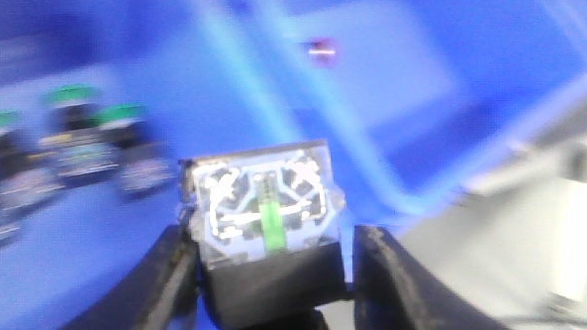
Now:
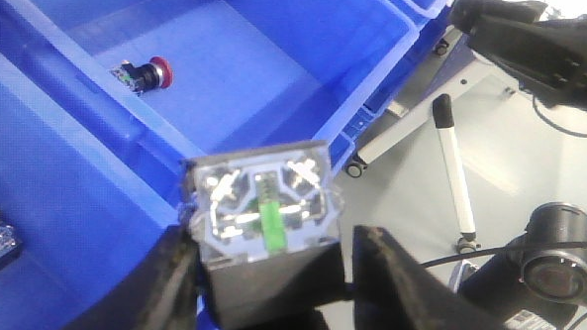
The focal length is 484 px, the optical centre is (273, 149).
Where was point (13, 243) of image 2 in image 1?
[174, 173]
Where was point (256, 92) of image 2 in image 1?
[409, 94]
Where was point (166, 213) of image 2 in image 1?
hidden
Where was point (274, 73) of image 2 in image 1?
[430, 80]
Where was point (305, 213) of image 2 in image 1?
moved
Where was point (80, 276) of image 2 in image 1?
hidden
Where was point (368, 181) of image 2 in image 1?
[476, 216]
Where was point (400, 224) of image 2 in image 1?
[498, 270]
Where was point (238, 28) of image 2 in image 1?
[404, 26]
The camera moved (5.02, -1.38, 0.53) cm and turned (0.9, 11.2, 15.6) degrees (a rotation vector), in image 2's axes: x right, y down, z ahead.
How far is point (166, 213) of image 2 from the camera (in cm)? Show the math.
In image 1: hidden, so can't triangulate
Estimated depth ≈ 30.0 cm
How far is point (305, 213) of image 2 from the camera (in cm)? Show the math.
In image 1: it moved, so can't triangulate
Estimated depth ≈ 11.1 cm
